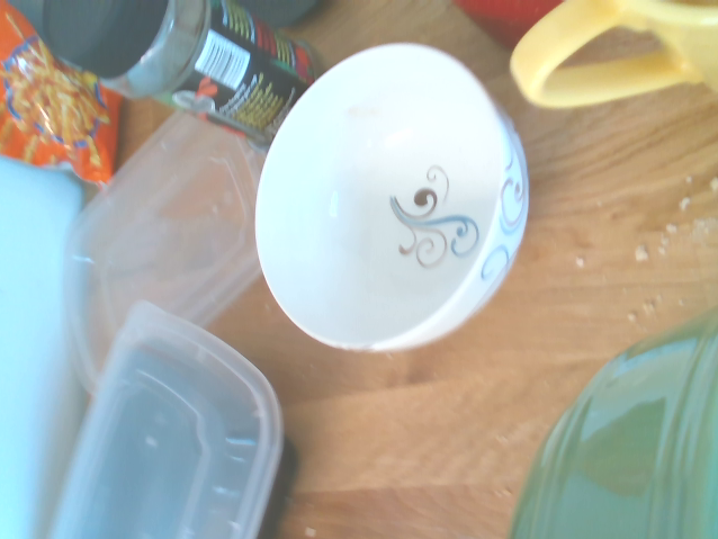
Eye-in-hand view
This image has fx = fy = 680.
Input: Between the spot at pixel <164, 145> and the spot at pixel <83, 482>, which is nearer the lens?
Output: spot at pixel <83, 482>
Input: Locate a white patterned bowl with one point.
Output: <387, 197>
Input: How far is the spot at pixel <19, 280> from me, looking through this camera? Answer in m. Number only.
Output: 0.536
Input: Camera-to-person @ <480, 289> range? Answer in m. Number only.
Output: No person visible.
